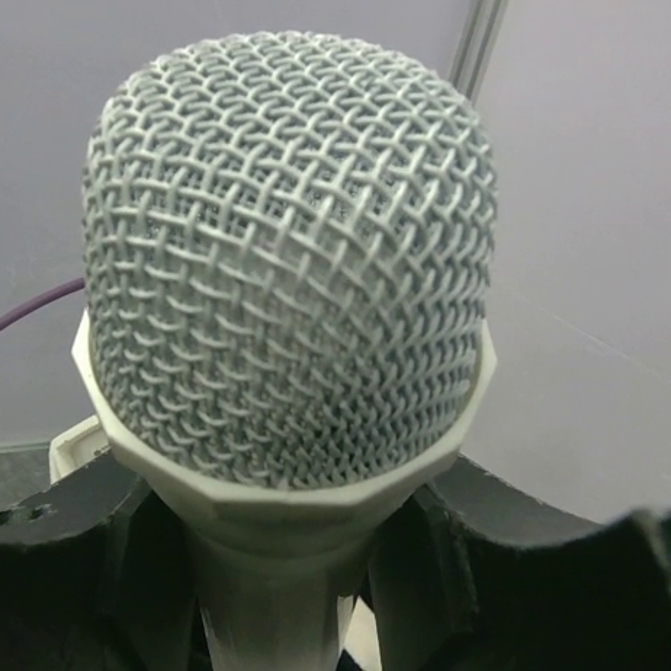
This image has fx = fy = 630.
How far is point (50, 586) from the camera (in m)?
0.05
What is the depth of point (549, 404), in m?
0.71
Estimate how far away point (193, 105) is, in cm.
6.5
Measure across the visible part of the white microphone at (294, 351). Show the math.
True span ≈ 5.2 cm
Edges: (74, 351), (493, 351)
Span in pixels = 493 - 74 = 419 px
